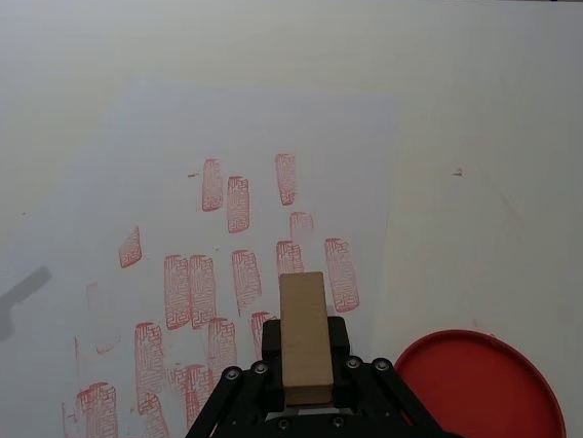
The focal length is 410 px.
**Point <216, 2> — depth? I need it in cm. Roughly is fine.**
38

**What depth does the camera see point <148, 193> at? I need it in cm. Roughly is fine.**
25

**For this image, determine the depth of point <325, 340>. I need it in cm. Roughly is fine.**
15

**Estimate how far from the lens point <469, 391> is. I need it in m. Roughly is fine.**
0.16

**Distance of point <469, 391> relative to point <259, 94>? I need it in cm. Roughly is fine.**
23

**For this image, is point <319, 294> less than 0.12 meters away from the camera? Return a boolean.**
false

